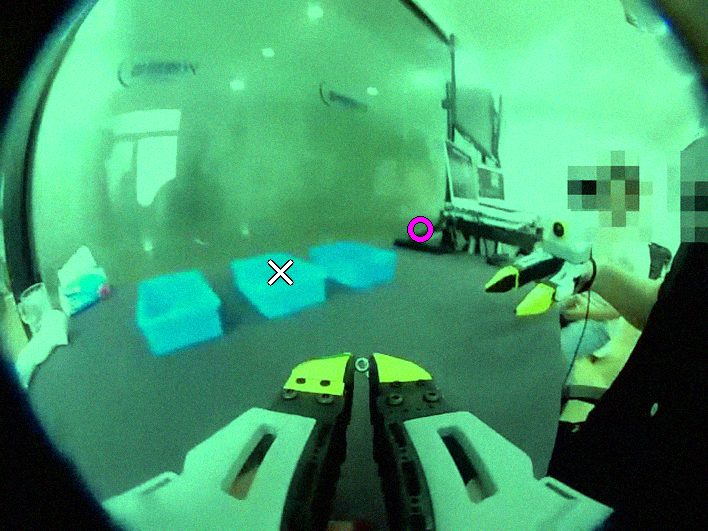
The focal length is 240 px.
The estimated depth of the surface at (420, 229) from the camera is 126 centimeters.
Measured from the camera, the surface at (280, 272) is 45 centimeters away.
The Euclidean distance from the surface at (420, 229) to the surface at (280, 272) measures 96 centimeters.
